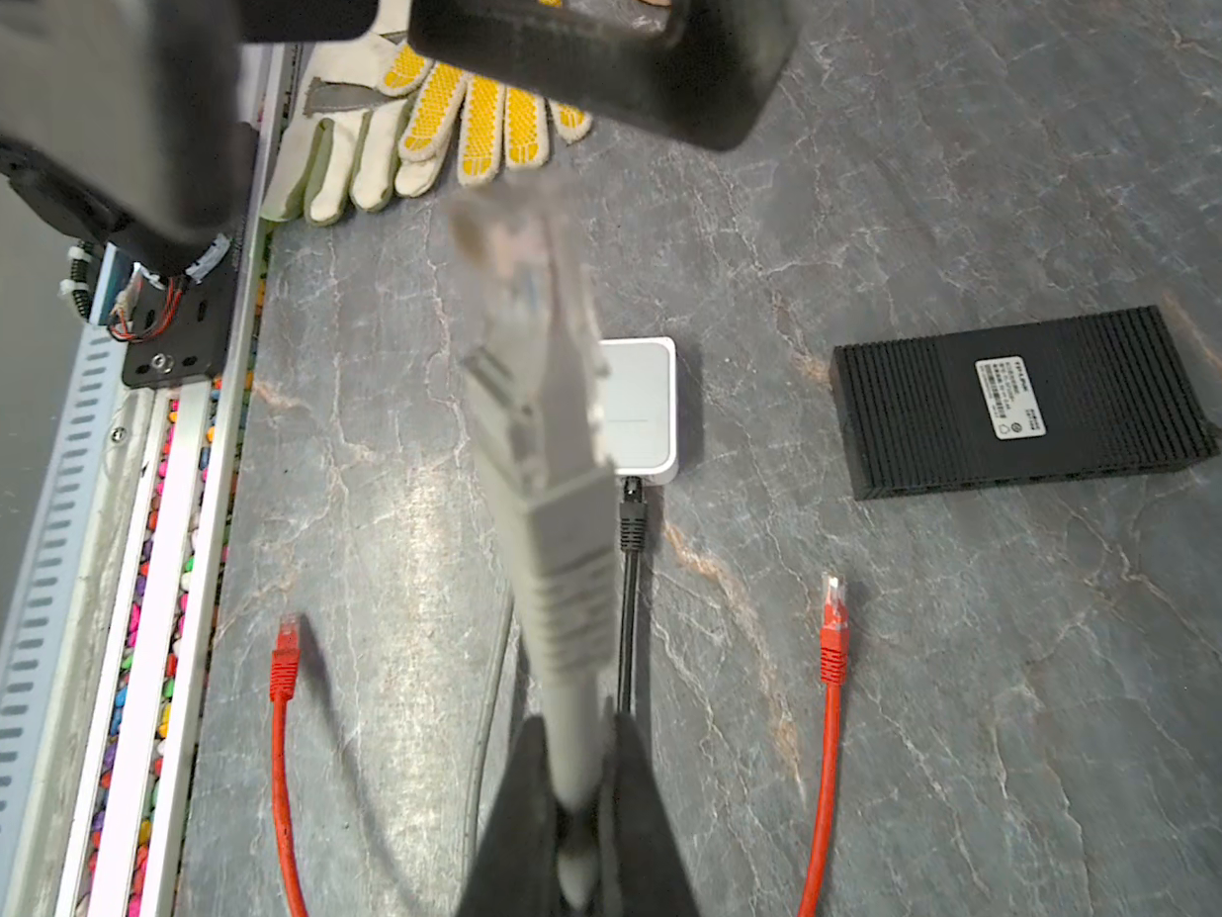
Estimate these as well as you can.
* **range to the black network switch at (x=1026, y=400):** 30.1 centimetres
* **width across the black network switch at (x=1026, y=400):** 6.8 centimetres
